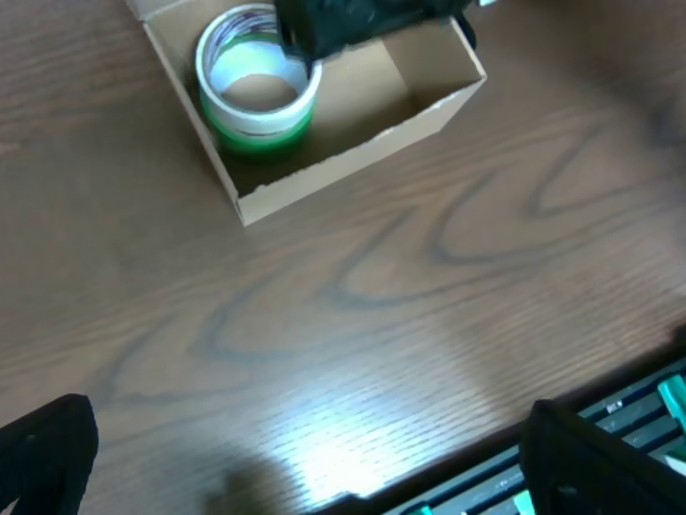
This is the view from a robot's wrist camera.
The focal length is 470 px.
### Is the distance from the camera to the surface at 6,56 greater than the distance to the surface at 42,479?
Yes

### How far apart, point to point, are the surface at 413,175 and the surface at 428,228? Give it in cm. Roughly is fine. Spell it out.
Five centimetres

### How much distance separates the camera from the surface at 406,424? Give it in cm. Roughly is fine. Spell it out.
Thirty-nine centimetres

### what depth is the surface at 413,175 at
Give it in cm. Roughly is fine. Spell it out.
Forty-one centimetres

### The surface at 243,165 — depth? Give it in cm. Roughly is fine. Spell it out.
Thirty-nine centimetres

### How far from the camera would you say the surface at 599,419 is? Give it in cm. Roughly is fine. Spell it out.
Thirty-nine centimetres

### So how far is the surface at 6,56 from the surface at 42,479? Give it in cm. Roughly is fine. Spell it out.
Forty-three centimetres

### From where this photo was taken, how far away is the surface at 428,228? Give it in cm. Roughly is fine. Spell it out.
Forty-one centimetres

